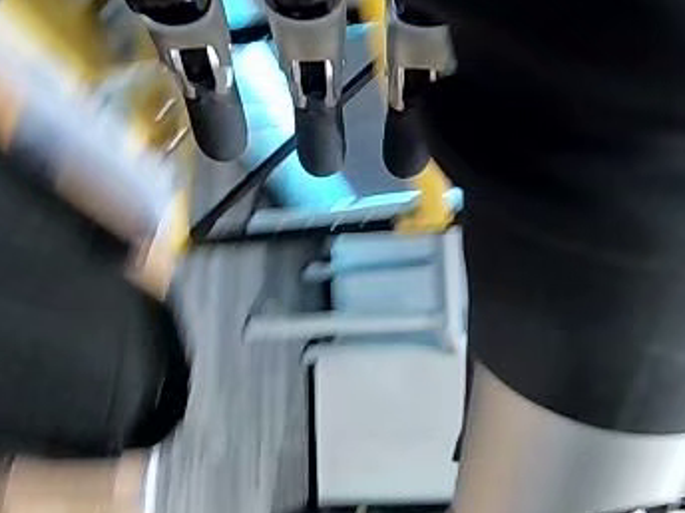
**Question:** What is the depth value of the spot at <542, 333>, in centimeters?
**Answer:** 7

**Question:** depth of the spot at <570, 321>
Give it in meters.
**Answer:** 0.07

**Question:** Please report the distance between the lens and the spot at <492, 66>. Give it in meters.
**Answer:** 0.06

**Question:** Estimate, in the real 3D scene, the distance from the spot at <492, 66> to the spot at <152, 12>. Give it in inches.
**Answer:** 3

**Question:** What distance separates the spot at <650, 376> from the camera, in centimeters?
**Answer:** 6

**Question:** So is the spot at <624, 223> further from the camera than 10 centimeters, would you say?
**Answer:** No

